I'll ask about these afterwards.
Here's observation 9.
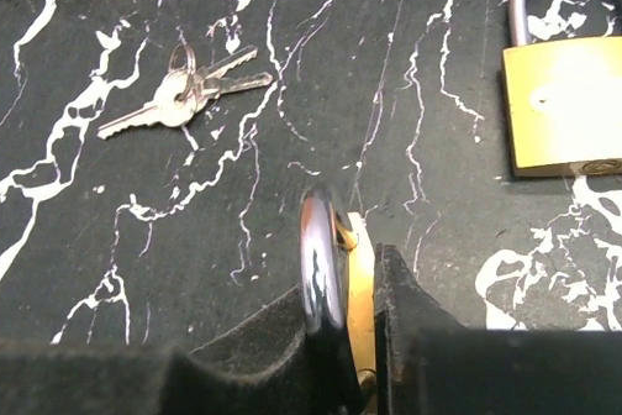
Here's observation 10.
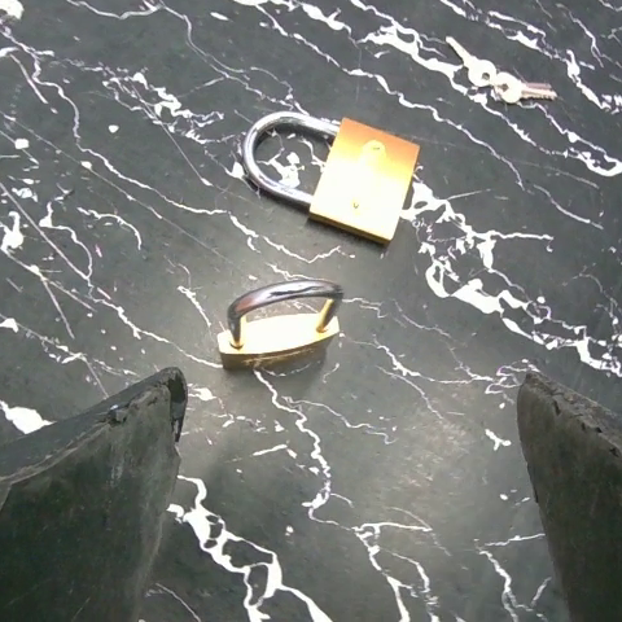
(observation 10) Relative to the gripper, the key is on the right.
